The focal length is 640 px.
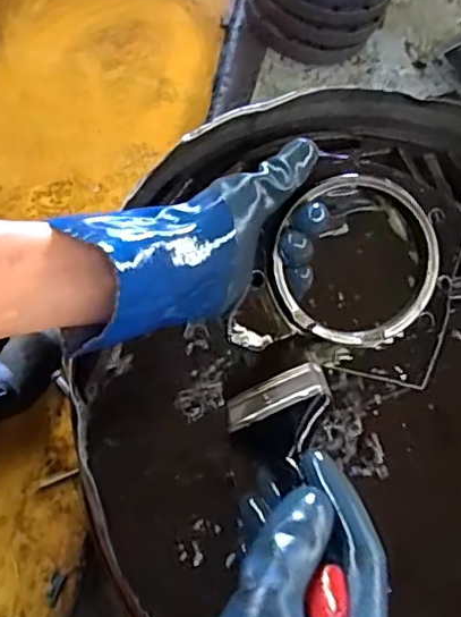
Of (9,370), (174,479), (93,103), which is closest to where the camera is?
(174,479)

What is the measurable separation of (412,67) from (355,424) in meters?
0.914

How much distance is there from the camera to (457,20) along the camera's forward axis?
126.1cm

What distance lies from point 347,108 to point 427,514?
0.393m

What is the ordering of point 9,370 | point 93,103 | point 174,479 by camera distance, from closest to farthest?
point 174,479 < point 9,370 < point 93,103

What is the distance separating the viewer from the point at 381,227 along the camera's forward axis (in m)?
0.651

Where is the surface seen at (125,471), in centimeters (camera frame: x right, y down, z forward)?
(-8.6, 13.0, 53.1)

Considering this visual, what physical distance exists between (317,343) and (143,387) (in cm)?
17.3

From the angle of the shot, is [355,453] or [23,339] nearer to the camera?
[355,453]

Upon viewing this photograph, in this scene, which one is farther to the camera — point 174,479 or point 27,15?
point 27,15

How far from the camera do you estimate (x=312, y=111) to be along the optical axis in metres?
0.654

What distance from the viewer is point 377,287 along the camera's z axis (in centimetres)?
62.5

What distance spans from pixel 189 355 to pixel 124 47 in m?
0.844

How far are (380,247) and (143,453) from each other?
0.996 ft

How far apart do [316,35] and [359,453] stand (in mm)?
856

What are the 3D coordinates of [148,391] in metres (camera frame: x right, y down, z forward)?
(-0.071, 0.070, 0.555)

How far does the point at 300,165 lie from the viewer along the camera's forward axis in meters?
0.441

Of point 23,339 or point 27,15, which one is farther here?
point 27,15

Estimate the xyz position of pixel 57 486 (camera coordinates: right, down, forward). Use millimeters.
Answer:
(-227, 228, 847)

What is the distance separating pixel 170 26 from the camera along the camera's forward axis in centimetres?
121.6

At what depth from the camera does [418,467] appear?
0.555 meters

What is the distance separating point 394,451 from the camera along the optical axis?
559mm

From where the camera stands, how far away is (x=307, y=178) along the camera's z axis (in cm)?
44.4
